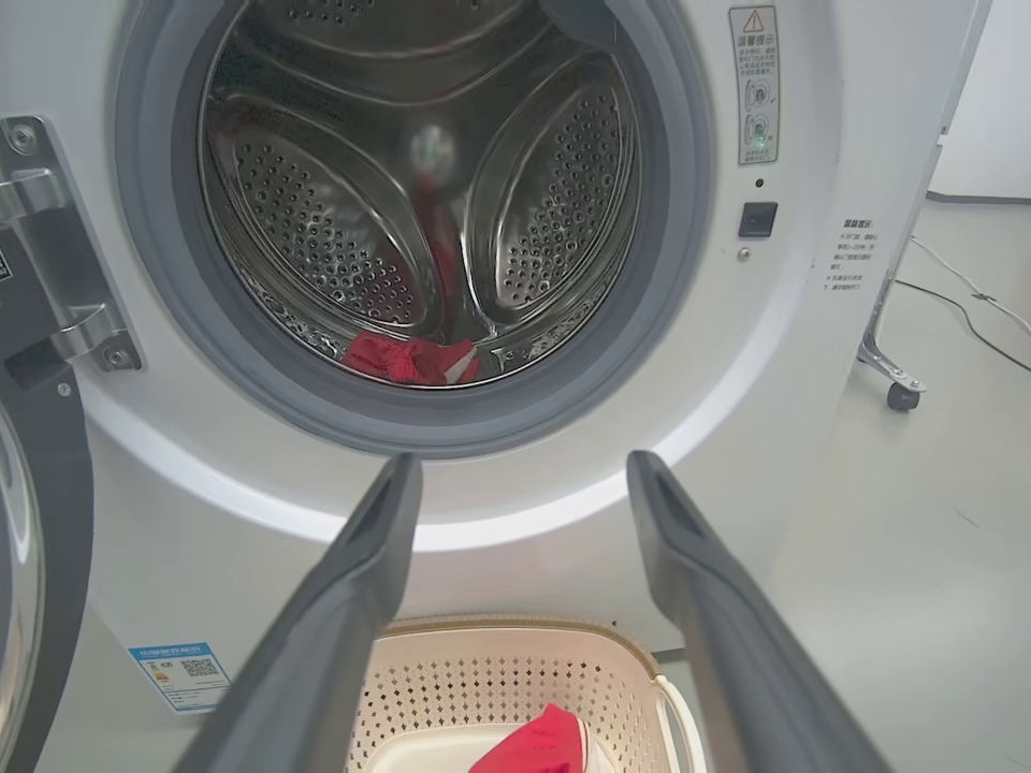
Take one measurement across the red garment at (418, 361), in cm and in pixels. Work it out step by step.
Real size ≈ 10.3 cm
Edge pixels: (345, 354), (478, 367)
Size in the image = √((478 − 345)² + (367 − 354)²) = 134 px
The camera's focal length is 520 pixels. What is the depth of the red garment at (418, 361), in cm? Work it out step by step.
Depth = focal length × real size / size in the image = 520 × 10.3 / 134 = 40.0 cm
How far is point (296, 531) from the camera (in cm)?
35.5
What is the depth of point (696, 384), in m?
0.355
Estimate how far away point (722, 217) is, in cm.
29.9
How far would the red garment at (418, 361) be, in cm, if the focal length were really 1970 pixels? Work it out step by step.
Depth = focal length × real size / size in the image = 1970 × 10.3 / 134 = 151.4 cm
